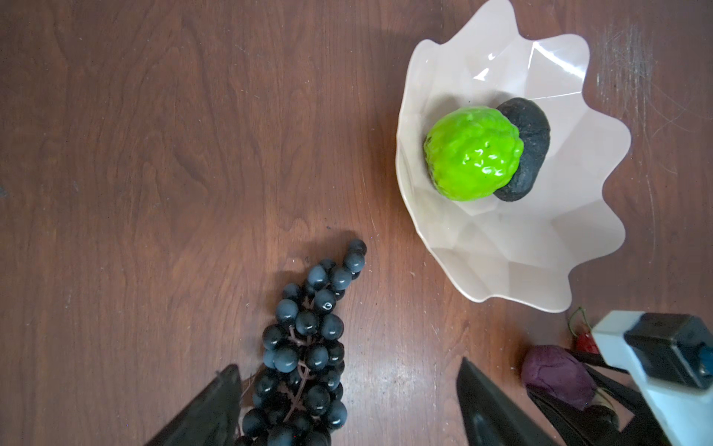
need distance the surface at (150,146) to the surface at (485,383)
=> 26.7 centimetres
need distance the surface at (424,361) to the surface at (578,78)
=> 32.7 centimetres
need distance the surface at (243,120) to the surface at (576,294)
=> 42.4 centimetres
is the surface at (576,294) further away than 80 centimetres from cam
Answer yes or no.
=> no
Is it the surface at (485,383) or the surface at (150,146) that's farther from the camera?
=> the surface at (150,146)
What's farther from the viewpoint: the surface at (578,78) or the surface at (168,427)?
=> the surface at (578,78)
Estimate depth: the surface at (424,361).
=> 25.7 centimetres
